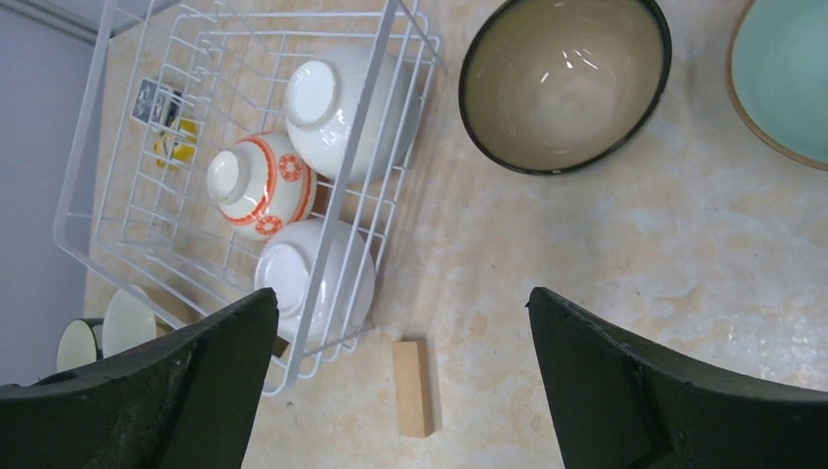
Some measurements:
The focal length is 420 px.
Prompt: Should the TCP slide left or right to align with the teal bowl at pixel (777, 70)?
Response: right

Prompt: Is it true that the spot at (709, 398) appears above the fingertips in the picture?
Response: no

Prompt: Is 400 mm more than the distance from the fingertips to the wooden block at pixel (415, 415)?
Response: yes

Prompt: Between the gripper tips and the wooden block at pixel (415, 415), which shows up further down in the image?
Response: the wooden block at pixel (415, 415)

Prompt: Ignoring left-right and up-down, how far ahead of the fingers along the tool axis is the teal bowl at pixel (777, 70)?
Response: about 136 mm

